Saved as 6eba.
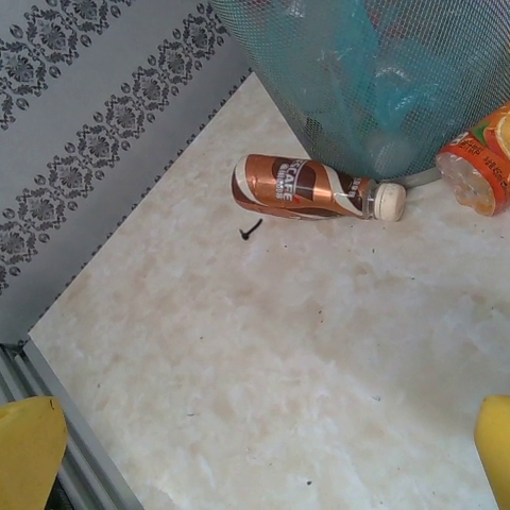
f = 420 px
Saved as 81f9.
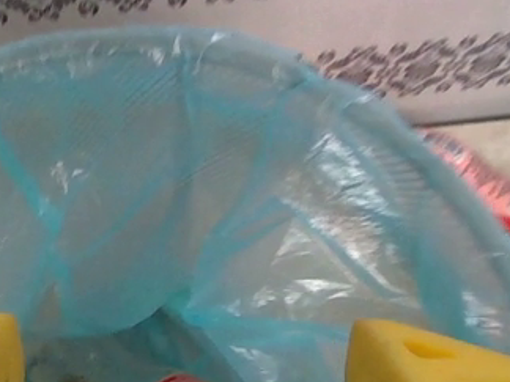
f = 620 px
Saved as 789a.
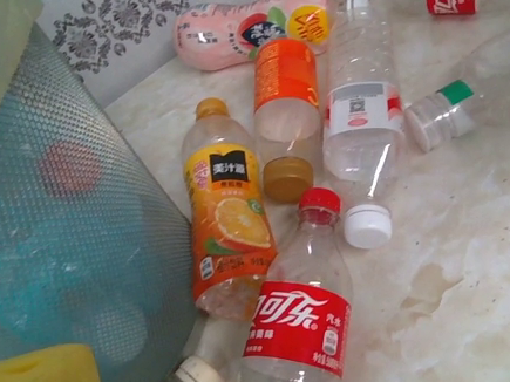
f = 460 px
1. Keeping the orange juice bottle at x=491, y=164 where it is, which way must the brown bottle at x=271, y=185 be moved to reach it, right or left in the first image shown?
right
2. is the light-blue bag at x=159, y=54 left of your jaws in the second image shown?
yes
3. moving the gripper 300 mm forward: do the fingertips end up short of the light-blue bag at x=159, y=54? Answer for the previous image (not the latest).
no
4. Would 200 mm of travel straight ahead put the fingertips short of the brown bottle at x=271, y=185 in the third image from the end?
yes
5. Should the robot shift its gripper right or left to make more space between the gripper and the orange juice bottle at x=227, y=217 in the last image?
right
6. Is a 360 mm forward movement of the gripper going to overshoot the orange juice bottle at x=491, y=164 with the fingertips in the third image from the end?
yes
